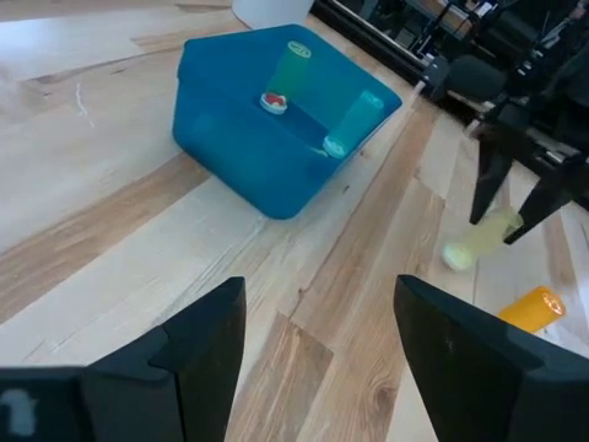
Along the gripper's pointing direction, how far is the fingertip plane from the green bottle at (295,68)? 11.2in forward.
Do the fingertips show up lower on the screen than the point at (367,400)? No.
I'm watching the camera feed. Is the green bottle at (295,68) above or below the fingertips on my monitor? Above.
